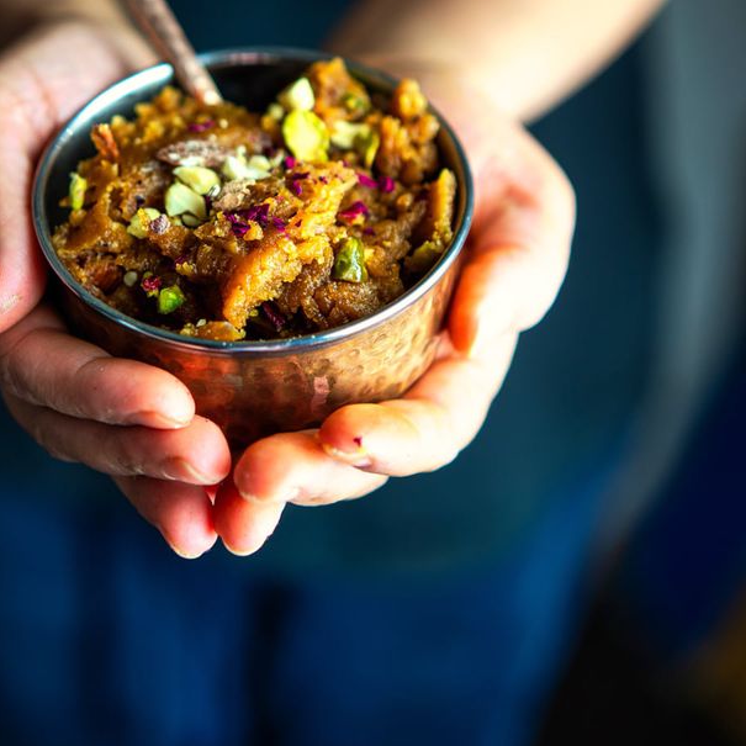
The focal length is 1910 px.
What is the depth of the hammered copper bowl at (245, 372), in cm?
40.5
